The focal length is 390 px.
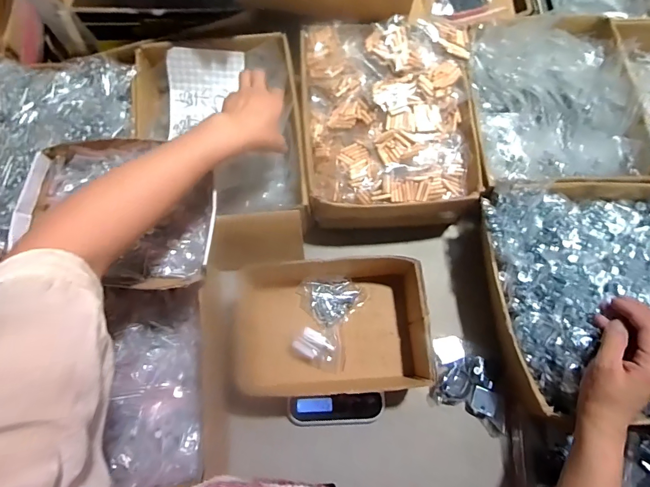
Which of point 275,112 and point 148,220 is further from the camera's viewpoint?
point 275,112

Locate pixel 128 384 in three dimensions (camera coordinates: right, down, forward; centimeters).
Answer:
(-27.7, 19.9, 54.5)

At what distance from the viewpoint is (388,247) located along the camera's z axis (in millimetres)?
704

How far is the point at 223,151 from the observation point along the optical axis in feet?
1.44

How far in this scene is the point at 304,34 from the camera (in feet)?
2.09

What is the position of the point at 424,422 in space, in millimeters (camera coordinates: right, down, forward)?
(156, 283, 610)

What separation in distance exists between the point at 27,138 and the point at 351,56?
0.50m

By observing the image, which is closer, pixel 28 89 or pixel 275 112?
pixel 275 112

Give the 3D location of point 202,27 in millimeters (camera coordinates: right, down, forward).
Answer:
(-210, -372, 664)

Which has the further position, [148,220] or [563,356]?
[563,356]

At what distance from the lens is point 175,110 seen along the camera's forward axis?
2.164 feet

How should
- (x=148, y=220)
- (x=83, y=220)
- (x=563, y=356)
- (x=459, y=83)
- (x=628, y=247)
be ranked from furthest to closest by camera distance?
1. (x=459, y=83)
2. (x=628, y=247)
3. (x=563, y=356)
4. (x=148, y=220)
5. (x=83, y=220)

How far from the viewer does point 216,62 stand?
64.8 centimetres

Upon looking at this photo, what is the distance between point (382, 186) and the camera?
1.910 ft

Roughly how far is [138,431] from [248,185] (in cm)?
39.1

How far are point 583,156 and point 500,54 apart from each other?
0.703ft

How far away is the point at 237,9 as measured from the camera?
0.67 metres

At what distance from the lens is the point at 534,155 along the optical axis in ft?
2.03

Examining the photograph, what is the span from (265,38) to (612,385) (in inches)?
27.26

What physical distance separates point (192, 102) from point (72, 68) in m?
0.18

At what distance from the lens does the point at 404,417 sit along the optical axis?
0.62m

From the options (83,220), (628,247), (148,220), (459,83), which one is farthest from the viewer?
(459,83)

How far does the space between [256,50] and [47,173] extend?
1.236ft
